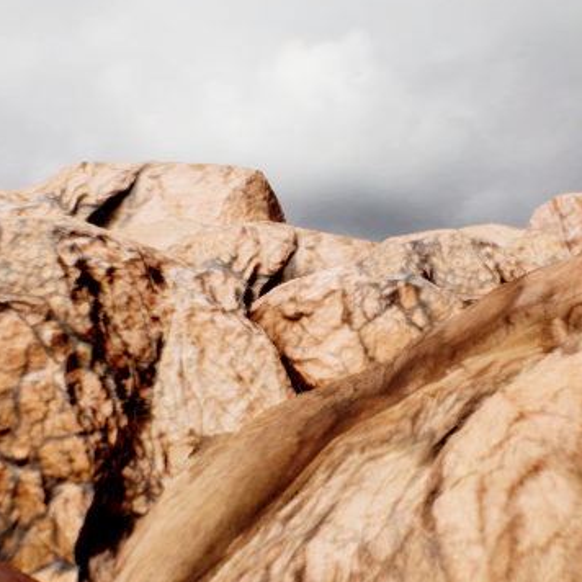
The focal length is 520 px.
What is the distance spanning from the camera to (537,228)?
2071 inches

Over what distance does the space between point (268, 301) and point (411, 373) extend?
2988cm

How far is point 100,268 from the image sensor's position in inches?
1225

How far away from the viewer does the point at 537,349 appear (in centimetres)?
724

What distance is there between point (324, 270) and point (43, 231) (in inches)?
751

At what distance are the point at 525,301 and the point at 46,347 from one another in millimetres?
25019

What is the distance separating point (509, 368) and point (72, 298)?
85.4ft

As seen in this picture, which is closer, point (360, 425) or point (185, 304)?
point (360, 425)

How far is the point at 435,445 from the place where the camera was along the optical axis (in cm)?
590

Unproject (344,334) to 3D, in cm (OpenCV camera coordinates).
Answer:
(387, 298, 3629)

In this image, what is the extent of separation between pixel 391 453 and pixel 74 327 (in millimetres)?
24820

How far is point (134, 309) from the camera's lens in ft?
105

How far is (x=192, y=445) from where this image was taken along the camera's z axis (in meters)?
30.8

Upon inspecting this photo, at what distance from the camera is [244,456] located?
814 centimetres

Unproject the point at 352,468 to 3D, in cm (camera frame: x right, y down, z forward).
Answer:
(85, 235, 700)

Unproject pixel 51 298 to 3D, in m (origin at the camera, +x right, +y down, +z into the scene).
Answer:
(-11.80, 0.31, 28.25)

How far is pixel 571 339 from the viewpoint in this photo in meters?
6.20

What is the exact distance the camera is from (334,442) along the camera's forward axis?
7.76 m

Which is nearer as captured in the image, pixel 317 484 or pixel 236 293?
pixel 317 484

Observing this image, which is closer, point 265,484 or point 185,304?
point 265,484

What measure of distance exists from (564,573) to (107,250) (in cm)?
3177

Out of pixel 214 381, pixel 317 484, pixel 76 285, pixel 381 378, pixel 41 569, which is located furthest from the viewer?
pixel 214 381

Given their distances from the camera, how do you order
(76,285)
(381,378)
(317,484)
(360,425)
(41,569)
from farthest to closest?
1. (76,285)
2. (41,569)
3. (381,378)
4. (360,425)
5. (317,484)
